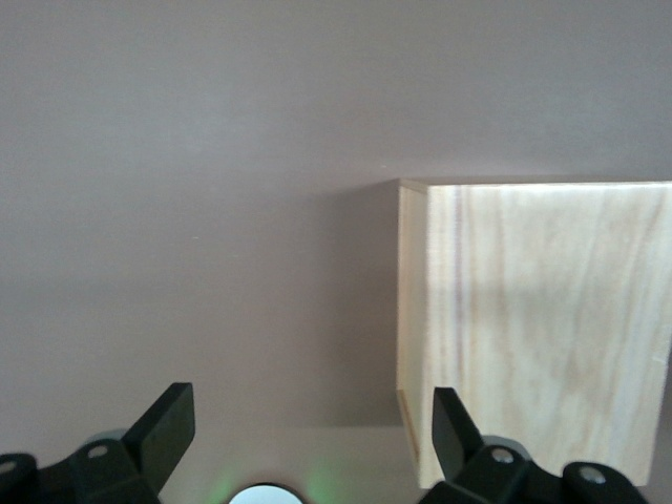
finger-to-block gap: 12.7 in
